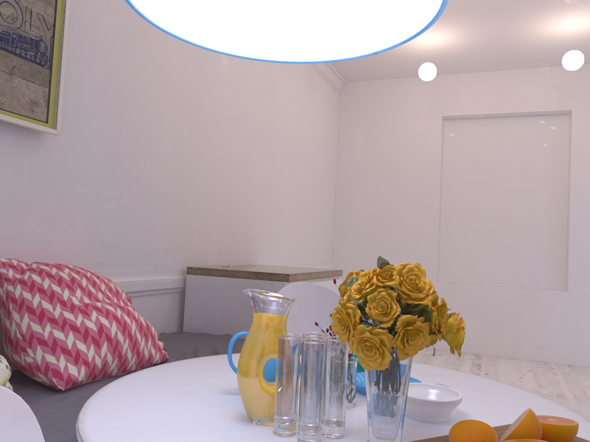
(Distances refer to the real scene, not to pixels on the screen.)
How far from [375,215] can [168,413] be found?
4.78 metres

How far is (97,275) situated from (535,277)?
4.50 meters

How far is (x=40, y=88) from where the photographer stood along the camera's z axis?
200 centimetres

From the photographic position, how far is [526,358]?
5.02 meters

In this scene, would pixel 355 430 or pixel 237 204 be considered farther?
pixel 237 204

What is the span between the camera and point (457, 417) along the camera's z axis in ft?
3.71

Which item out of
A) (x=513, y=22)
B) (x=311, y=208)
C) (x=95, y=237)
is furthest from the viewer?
(x=311, y=208)

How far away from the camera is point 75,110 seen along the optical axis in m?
2.25

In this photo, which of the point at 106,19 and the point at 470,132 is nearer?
the point at 106,19

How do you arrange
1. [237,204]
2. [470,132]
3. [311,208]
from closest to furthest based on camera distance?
[237,204] → [311,208] → [470,132]

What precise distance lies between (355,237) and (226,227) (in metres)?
2.49

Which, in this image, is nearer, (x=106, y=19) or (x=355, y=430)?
(x=355, y=430)

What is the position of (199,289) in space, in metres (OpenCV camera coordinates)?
(-0.56, 0.40, 2.98)

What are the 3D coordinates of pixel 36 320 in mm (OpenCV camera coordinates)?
(-866, 335, 1712)

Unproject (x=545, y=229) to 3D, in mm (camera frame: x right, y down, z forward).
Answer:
(2530, 84, 5163)

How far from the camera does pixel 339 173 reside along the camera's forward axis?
5.86 m

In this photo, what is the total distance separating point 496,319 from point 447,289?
550mm

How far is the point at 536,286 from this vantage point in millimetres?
5158

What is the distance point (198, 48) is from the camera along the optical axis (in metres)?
3.15

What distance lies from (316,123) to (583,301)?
10.2 feet

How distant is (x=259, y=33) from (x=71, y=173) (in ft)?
4.68

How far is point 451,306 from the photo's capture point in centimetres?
531

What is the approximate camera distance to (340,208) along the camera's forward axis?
5.83 metres
